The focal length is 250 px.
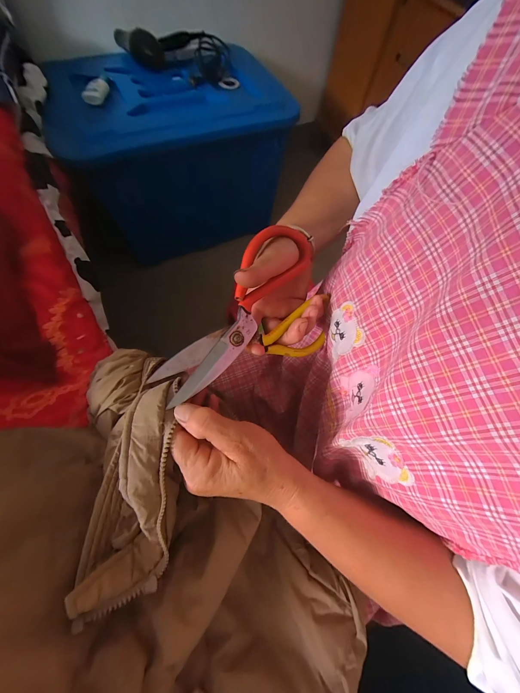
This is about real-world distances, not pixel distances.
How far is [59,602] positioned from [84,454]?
0.401 feet

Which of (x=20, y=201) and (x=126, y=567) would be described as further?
(x=20, y=201)

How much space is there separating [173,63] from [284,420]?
1207 millimetres

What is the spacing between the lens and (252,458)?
0.639 feet

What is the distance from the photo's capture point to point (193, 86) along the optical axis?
2.686 feet

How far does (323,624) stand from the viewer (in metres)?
0.274

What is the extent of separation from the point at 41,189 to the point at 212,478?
0.706 meters

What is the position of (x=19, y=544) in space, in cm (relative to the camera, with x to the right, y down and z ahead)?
(-18.5, 15.2, 19.6)

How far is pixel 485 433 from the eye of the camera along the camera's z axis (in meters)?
0.145

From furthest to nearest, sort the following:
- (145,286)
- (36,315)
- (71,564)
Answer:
(145,286)
(36,315)
(71,564)

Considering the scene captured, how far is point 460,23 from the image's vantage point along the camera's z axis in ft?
0.578

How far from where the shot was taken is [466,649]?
187mm

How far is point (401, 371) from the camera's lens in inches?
7.04

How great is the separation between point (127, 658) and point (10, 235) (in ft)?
1.986

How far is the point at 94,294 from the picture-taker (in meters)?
0.511

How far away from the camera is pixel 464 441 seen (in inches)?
6.03

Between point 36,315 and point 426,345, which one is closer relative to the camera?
point 426,345

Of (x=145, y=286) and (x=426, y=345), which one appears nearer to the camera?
(x=426, y=345)

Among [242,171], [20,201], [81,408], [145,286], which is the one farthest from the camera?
[145,286]

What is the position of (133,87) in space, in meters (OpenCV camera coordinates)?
(-0.387, -0.794, 0.780)

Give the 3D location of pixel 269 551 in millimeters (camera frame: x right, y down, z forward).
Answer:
(12, 260, 324)

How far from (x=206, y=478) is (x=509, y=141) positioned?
0.928 feet

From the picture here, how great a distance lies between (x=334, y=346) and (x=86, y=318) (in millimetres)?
409
